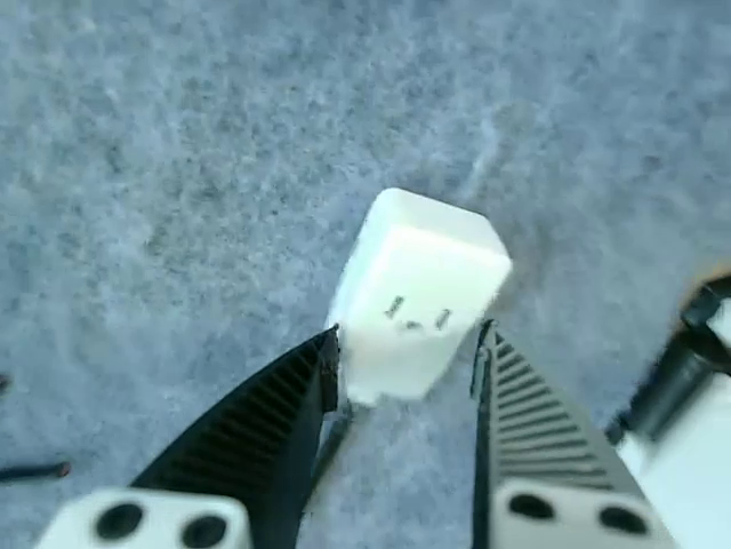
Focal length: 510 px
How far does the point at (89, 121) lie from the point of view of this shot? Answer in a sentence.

The estimated depth of the point at (89, 121) from the camera is 10.7 cm.

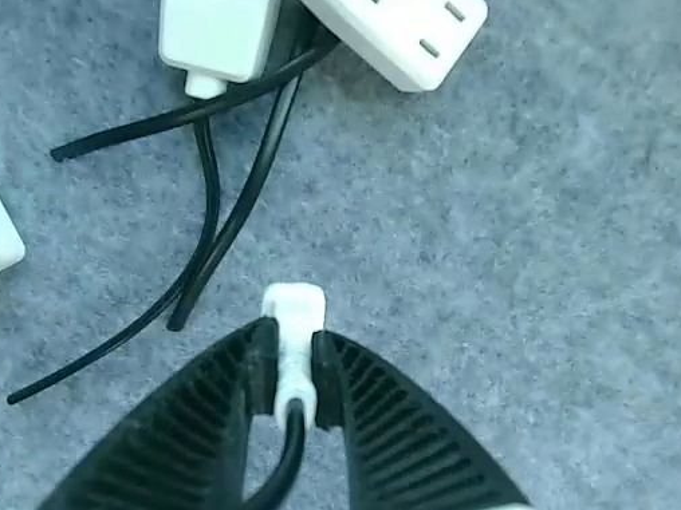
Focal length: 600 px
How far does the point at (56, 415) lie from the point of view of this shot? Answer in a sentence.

The estimated depth of the point at (56, 415) from the camera is 20.8 cm.

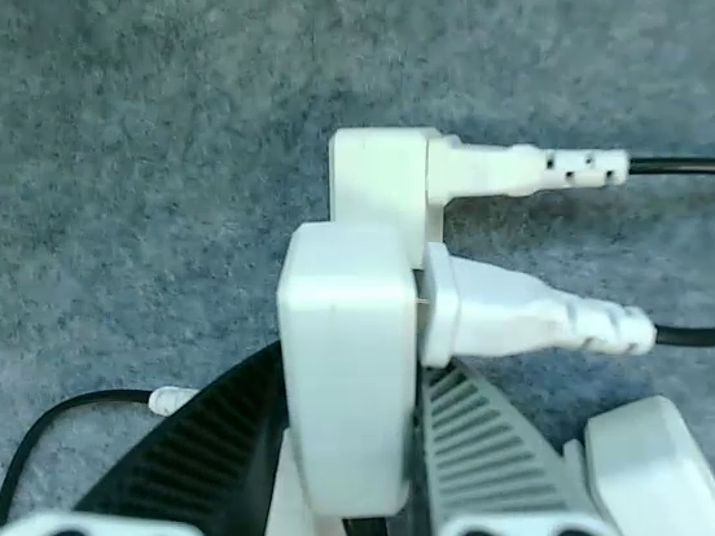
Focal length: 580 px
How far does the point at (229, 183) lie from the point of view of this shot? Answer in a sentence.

The estimated depth of the point at (229, 183) from the camera is 16.3 cm.

